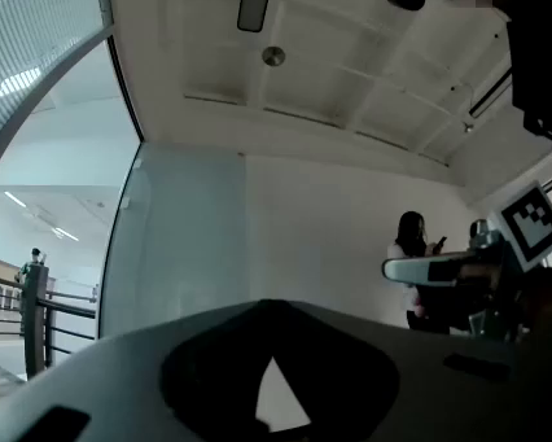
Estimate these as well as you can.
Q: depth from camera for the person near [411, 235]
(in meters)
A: 1.43 m
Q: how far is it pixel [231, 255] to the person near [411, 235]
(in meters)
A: 1.42 m
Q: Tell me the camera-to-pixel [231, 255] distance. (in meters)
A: 1.26 m
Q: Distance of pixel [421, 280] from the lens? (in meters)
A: 0.18 m
